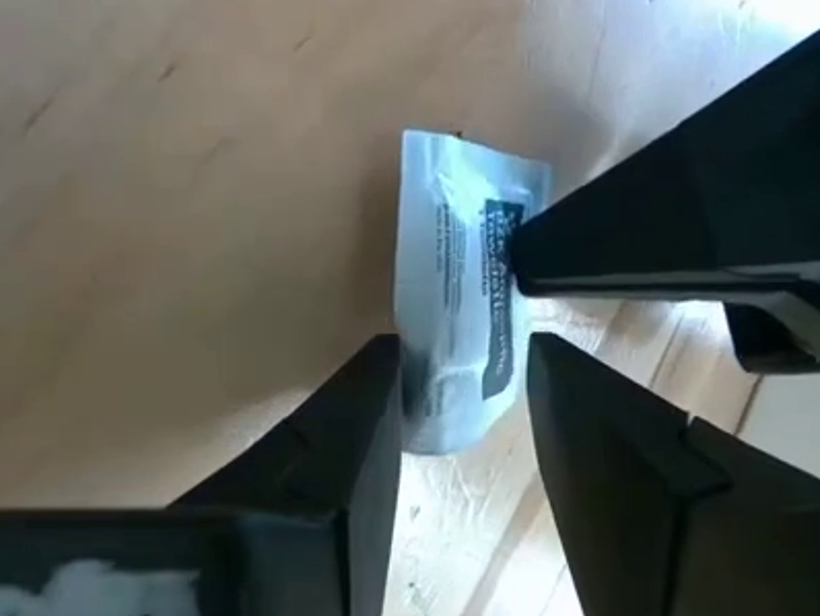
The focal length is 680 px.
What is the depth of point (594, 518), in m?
0.080
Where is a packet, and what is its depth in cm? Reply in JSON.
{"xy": [472, 188], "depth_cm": 11.2}
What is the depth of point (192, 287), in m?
0.081
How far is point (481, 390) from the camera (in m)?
0.118
